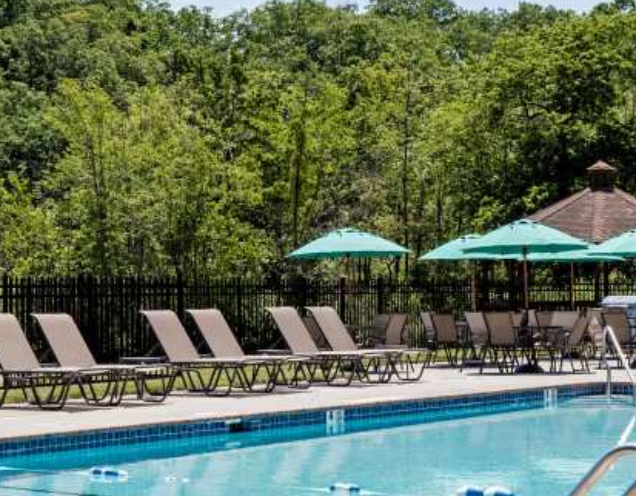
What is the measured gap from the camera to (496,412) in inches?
709

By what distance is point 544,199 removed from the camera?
34.6 m

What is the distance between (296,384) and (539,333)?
166 inches

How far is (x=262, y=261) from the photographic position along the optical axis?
28979 mm

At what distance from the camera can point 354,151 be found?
39193 millimetres

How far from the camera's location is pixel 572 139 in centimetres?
3476

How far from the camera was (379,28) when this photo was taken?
55.0m

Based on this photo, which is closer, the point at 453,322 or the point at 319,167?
the point at 453,322

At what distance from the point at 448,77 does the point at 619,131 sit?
380 inches

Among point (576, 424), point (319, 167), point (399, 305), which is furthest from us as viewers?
point (319, 167)

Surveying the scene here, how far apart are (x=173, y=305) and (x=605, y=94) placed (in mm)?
16555

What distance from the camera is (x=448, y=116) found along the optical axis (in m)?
35.7

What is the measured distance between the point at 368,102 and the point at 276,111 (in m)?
9.93

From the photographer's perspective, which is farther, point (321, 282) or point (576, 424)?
point (321, 282)

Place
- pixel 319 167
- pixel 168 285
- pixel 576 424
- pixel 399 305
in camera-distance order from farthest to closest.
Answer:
1. pixel 319 167
2. pixel 399 305
3. pixel 168 285
4. pixel 576 424

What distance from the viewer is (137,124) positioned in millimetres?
27314

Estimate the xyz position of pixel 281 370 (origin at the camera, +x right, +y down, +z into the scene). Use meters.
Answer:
(-0.48, 1.61, 19.83)

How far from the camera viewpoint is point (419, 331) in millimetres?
26056

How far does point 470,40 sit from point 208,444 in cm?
4419

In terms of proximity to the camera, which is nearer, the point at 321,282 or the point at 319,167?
the point at 321,282

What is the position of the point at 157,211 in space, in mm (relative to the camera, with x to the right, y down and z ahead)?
(-2720, -617, 25678)

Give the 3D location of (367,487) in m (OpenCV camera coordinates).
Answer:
(0.39, 1.89, 11.88)

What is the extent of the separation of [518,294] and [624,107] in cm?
912
